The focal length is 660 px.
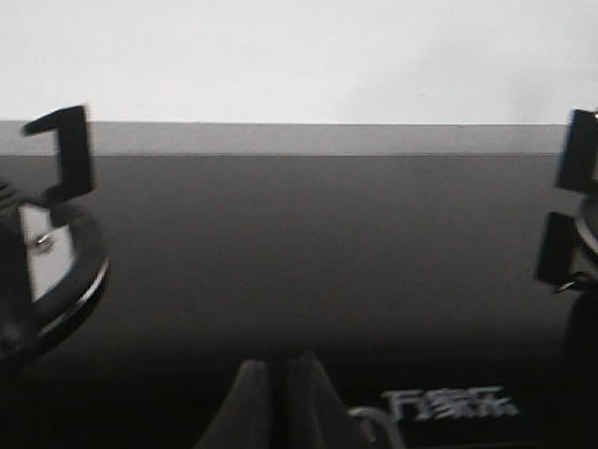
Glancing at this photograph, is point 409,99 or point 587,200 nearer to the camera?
point 587,200

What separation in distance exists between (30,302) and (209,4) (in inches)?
13.84

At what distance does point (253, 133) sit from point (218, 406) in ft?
1.097

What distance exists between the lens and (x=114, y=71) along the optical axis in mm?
538

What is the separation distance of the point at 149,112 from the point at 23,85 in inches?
3.94

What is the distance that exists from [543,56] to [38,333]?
497mm

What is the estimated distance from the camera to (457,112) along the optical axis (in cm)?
60.2

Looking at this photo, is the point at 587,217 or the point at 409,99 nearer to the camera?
the point at 587,217

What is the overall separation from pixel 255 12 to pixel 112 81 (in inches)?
5.05

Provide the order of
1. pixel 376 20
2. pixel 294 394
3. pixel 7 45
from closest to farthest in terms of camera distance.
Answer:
pixel 294 394, pixel 7 45, pixel 376 20

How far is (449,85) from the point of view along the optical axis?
1.931 feet

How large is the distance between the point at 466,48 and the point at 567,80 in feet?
0.336

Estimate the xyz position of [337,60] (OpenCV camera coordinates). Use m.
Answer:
(0.032, -0.139, 0.563)

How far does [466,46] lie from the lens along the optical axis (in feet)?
1.889

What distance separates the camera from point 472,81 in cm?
59.0

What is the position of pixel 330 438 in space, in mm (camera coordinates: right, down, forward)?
(4, 25, 78)

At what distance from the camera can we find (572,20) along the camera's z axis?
57.9 cm

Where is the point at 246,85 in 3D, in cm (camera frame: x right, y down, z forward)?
(-4.4, -11.7, 56.1)

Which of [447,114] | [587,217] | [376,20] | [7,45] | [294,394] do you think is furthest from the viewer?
[447,114]

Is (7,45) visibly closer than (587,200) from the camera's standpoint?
No

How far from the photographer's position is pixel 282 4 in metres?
0.537

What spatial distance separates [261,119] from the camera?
1.888 ft

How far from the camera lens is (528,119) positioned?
2.015 feet
